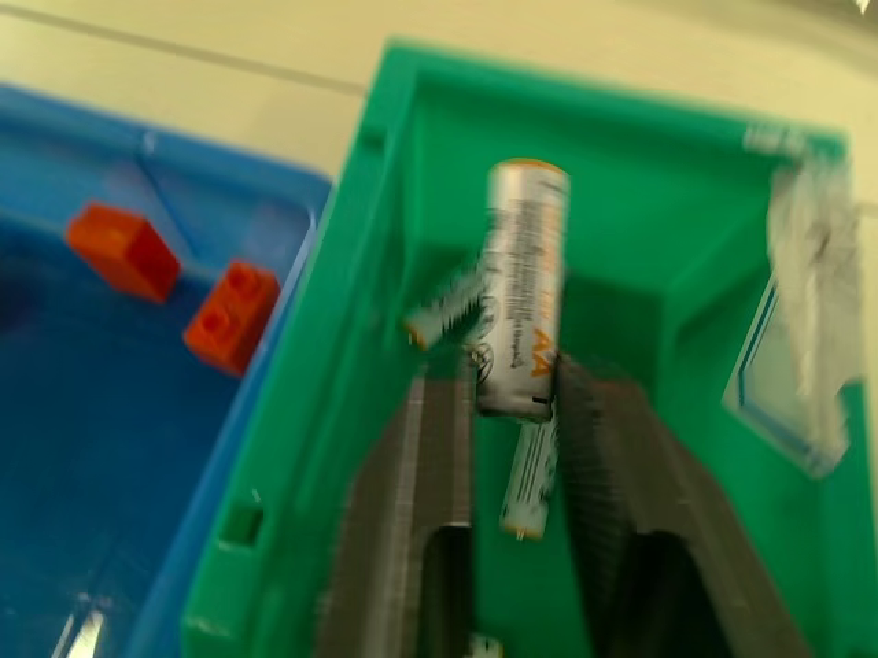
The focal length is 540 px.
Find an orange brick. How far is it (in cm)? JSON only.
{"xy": [111, 239], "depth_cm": 18.0}
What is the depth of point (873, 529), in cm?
11.0
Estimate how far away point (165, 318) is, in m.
0.205
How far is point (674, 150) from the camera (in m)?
0.148
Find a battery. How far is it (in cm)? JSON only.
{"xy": [523, 266], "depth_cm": 10.5}
